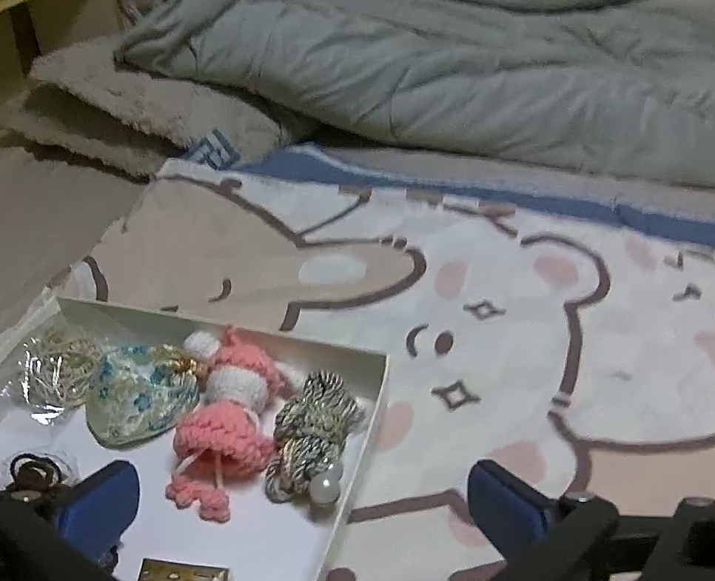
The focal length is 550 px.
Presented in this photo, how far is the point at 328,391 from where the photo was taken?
0.37 meters

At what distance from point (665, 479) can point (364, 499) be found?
8.37 inches

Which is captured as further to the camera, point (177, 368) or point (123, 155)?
point (123, 155)

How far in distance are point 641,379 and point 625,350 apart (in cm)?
3.3

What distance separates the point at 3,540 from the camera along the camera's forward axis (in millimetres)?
67

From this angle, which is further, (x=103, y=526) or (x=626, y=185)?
(x=626, y=185)

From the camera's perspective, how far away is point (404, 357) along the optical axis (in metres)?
0.44

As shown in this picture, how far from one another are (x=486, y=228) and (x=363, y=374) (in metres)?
0.24

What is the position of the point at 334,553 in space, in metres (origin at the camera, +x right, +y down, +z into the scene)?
(-0.012, 0.154, 0.297)

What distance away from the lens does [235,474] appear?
351mm

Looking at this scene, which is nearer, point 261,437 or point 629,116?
point 261,437

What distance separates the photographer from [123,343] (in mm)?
440

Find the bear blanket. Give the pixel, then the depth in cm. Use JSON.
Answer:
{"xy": [629, 349], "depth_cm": 42.4}

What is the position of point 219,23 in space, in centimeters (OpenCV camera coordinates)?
(-18.1, -37.2, 68.1)

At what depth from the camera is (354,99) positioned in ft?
2.34

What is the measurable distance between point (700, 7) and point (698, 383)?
804 mm

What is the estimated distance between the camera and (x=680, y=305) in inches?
18.10

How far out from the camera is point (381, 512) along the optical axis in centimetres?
32.6
